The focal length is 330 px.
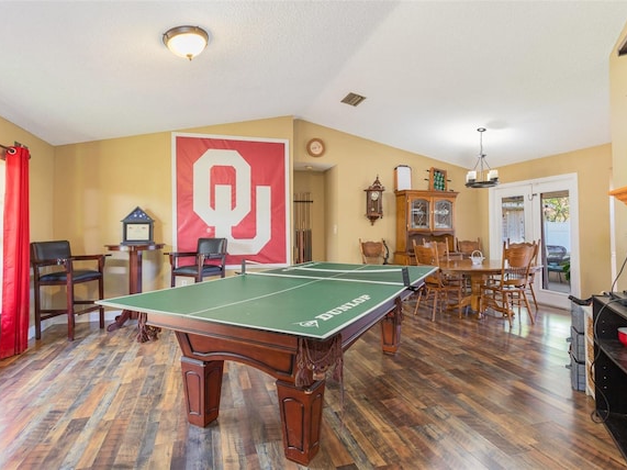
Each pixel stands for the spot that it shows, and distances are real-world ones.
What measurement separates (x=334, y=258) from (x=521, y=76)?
3527mm

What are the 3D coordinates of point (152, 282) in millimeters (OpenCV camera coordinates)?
(-2141, 633, 4363)

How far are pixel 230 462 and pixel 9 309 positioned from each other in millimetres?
2702

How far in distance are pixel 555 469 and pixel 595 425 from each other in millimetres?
604

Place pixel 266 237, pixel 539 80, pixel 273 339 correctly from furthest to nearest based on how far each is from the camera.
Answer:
1. pixel 266 237
2. pixel 539 80
3. pixel 273 339

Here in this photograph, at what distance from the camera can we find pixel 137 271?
3968mm

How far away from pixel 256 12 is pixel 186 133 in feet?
8.12

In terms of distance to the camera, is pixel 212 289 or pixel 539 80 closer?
pixel 212 289

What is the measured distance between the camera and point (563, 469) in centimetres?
155

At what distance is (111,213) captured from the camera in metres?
4.25

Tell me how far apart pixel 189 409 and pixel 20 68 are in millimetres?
2719

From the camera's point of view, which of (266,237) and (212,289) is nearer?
(212,289)

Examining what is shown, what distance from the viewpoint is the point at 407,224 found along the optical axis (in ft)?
17.6

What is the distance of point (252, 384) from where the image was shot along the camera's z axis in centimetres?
247

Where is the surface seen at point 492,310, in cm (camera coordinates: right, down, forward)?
(252, 106, 464)

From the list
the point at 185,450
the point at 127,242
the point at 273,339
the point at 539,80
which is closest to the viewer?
the point at 273,339

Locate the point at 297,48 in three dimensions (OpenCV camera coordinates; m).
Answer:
(-0.15, -1.68, 2.97)

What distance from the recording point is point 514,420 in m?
1.96

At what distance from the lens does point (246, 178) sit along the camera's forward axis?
4.66m

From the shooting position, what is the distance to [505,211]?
5.69 m

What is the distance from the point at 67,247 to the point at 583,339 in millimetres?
4902

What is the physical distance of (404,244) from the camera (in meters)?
5.39

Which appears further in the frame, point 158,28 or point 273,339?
point 158,28
